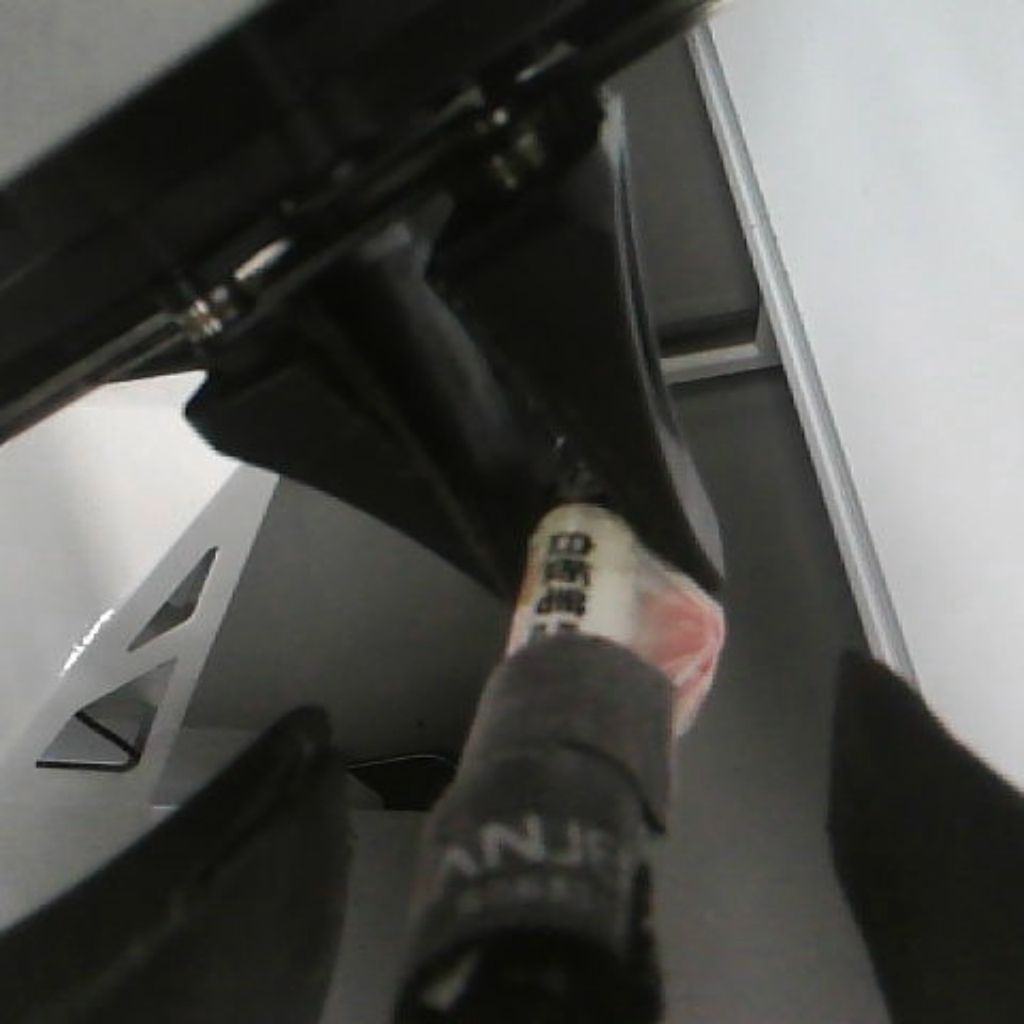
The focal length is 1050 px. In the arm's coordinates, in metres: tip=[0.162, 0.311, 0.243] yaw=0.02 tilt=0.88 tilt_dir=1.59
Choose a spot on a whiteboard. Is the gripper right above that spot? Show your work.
Whiteboard: pixel (1010, 193)
Going straight down, the gripper lands at: (600, 775)
Gap right in the picture ~ 0.156 m
Gap up in the picture ~ 0.256 m
Picture right, in the arm's axes = (cos(yaw), sin(yaw)) = (cos(0.02), sin(0.02)) = (1.000, 0.020)
Picture up, in the arm's axes = (-sin(yaw), cos(yaw)) = (-0.020, 1.000)
Move = gap right * picture right + gap up * picture up = 0.156 * (1.000, 0.020) + 0.256 * (-0.020, 1.000) = (0.151, 0.259) m
New position = tip + move = (0.162, 0.311) + (0.151, 0.259) = (0.313, 0.570) m
Length of the move = sqrt(0.151**2 + 0.259**2) = 0.300 m
Lined up (within 0.02 m)? 0.300 >= 0.02, so no
